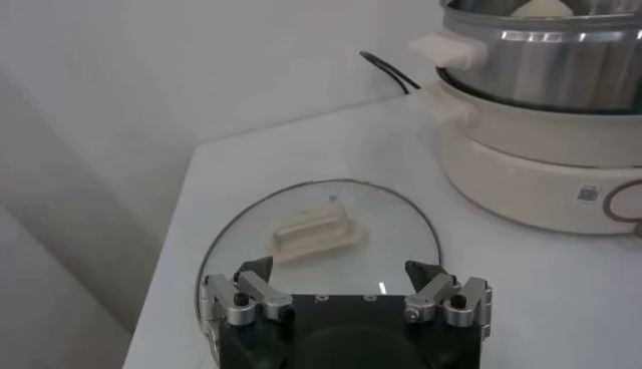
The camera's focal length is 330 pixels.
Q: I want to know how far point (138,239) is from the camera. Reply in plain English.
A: From the viewpoint of this photo, point (138,239) is 72.8 centimeters away.
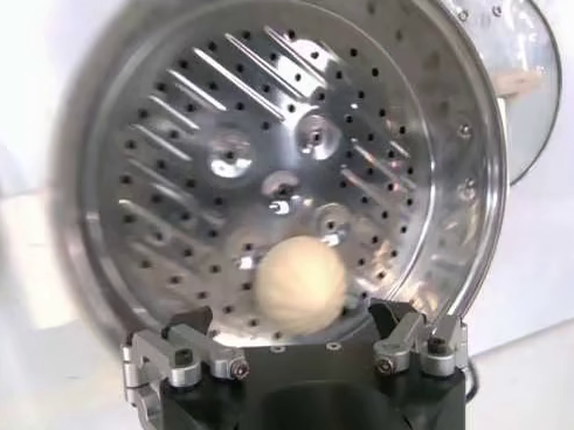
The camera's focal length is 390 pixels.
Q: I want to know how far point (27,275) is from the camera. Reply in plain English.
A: From the viewpoint of this photo, point (27,275) is 22.1 centimeters away.
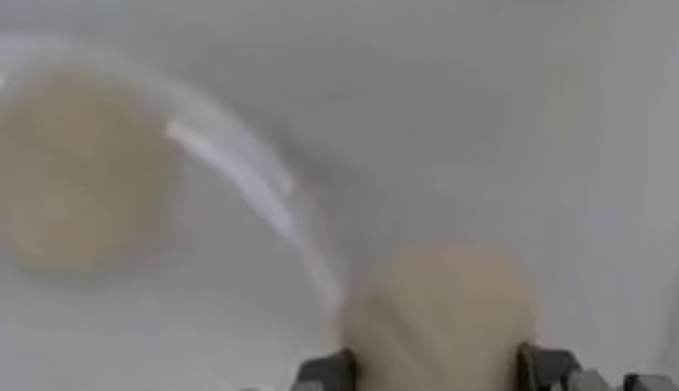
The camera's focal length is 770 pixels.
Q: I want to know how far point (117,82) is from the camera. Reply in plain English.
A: From the viewpoint of this photo, point (117,82) is 38.0 centimeters away.
